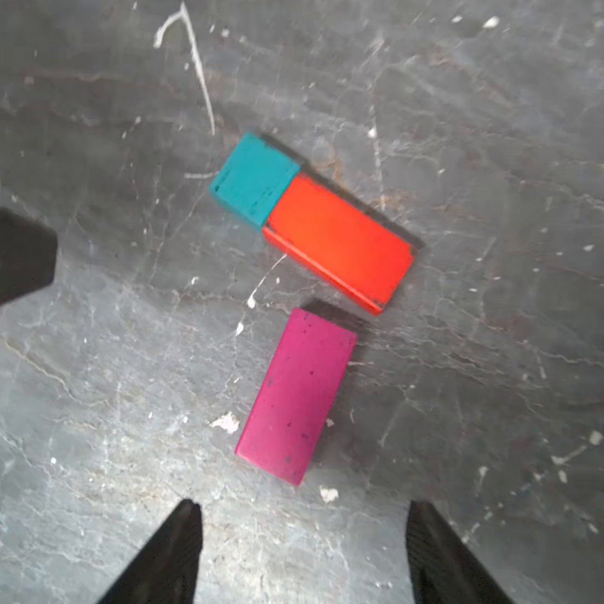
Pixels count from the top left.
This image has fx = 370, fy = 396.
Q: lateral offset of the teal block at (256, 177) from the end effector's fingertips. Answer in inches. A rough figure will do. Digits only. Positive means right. -1
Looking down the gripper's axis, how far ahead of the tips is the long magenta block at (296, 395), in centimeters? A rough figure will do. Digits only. 5
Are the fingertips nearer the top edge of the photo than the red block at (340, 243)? nope
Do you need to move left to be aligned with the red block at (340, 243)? nope
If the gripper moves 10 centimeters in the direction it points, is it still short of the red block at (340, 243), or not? nope
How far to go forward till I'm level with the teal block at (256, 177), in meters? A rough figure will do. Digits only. 0.10
